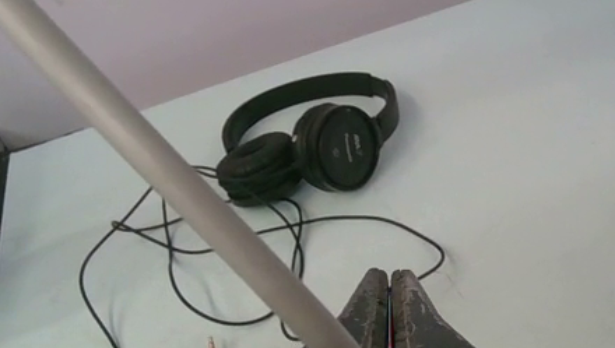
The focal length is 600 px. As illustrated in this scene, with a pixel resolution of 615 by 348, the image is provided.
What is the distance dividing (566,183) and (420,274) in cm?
13.8

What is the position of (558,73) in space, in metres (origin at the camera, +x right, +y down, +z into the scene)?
(0.239, -0.096, 0.551)

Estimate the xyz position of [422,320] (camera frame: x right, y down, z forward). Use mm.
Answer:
(20, 26, 103)

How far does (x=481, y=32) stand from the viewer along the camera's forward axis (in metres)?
0.644

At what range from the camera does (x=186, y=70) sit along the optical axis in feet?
2.459

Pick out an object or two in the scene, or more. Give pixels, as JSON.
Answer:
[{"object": "white cable", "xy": [143, 140]}]

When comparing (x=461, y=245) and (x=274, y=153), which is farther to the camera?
(x=274, y=153)

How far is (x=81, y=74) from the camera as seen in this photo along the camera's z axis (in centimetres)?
7.7

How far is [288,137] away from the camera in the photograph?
0.484m

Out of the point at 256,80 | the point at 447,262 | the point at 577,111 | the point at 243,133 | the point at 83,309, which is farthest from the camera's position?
the point at 256,80

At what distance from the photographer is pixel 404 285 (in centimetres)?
12.8

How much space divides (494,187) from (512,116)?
9.6 centimetres

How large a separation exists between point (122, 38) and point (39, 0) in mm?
85

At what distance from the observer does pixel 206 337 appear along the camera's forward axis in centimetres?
40.4

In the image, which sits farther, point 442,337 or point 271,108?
point 271,108

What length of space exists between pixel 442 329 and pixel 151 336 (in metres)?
0.353

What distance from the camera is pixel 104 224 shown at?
0.530 m

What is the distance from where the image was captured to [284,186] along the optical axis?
1.558ft
